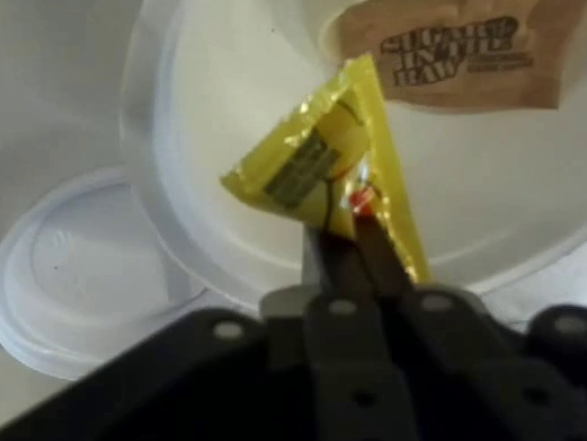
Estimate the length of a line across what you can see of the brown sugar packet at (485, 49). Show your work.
Actual span ~ 6.2 cm
Edges: (336, 51), (569, 48)
Apparent span = sqrt((569 - 336)**2 + (51 - 48)**2) = 233 px
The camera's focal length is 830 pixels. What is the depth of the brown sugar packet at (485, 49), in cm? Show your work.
Depth = focal length * actual span / apparent span = 830 * 6.2 / 233 = 22.1 cm
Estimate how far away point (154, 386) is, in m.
0.106
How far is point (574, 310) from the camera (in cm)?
12.3
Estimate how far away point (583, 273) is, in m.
0.336
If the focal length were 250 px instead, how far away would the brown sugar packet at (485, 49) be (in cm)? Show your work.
Depth = focal length * actual span / apparent span = 250 * 6.2 / 233 = 6.7 cm
